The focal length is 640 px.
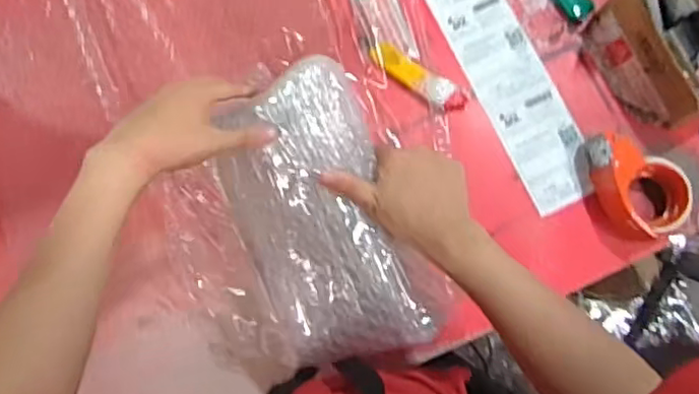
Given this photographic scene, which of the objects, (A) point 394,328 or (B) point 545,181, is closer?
(A) point 394,328

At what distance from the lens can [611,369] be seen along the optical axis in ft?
1.761

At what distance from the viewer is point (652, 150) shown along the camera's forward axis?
2.908 feet

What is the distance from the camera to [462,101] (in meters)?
0.873

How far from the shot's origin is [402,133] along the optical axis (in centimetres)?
76.1

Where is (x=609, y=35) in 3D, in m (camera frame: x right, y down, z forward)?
(0.359, -0.224, 0.886)

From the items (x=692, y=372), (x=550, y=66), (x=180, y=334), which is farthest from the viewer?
(x=550, y=66)

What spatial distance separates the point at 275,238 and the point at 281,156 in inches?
3.73

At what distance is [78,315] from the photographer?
0.501m

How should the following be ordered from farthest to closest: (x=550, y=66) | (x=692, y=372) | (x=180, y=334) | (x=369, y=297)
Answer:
(x=550, y=66)
(x=180, y=334)
(x=369, y=297)
(x=692, y=372)

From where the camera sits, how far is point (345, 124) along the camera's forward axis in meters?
0.640

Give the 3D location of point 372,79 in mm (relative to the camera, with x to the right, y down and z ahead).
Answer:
(27, -139, 759)

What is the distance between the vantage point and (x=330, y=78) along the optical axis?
633mm

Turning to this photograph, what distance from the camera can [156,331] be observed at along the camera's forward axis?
0.825 metres

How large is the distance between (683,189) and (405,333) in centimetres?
42.2

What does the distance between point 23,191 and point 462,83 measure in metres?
0.610

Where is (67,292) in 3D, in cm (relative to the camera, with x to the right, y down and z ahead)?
(-21.7, 7.4, 49.3)

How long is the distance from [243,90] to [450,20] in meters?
0.367

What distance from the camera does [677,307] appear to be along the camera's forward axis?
1.753 metres

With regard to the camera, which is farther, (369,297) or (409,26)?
(409,26)

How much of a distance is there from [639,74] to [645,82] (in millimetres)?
14

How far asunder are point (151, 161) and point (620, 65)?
2.167 ft

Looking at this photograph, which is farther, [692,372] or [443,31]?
[443,31]
